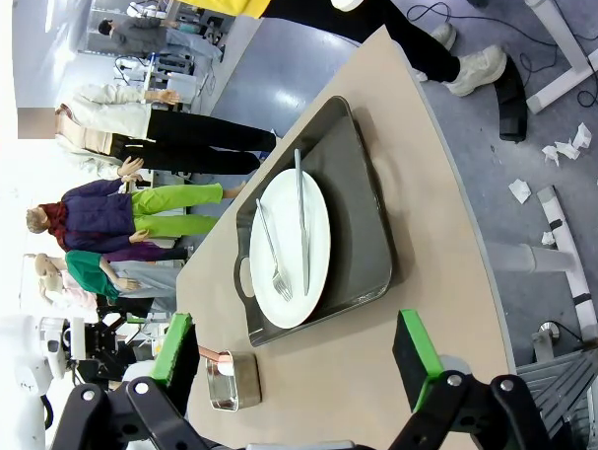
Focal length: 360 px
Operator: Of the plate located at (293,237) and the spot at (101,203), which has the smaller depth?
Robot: the plate located at (293,237)
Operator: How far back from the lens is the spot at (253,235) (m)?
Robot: 0.691m
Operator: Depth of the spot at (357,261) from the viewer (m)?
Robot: 0.459m
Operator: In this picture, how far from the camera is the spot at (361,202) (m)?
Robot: 0.461m
